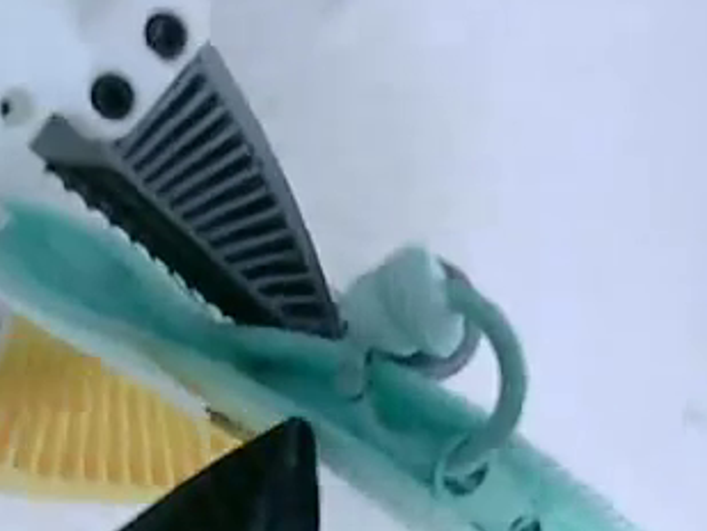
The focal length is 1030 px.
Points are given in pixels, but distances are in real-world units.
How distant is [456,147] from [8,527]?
0.686 ft

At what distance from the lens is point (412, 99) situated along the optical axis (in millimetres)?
393

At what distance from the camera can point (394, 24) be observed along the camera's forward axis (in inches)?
15.49

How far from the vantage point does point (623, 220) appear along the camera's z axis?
1.431ft

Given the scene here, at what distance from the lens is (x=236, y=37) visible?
362mm

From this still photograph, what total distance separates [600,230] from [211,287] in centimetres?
28.8

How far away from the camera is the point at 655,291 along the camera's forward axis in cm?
44.0

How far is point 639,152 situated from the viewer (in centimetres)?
44.5

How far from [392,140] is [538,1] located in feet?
0.319

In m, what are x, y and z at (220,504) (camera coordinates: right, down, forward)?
(-0.015, 0.028, 0.119)

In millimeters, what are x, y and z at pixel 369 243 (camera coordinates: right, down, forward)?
(6, -8, 376)

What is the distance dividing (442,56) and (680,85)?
127 mm

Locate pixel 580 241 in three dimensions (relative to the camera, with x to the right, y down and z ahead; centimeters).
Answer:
(9.4, -1.0, 42.4)

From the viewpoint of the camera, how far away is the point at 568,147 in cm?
42.7

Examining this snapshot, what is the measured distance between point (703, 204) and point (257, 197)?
33.9 cm

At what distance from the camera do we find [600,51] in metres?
0.441

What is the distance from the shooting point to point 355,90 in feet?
1.253
